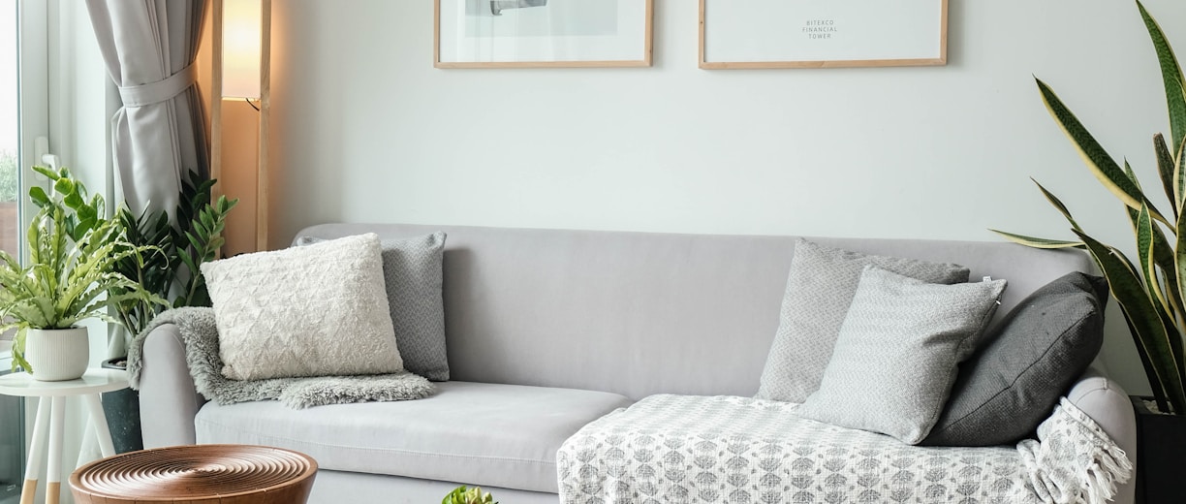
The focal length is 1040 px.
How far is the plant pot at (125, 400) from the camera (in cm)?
300.8
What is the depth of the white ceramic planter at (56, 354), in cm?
260.2
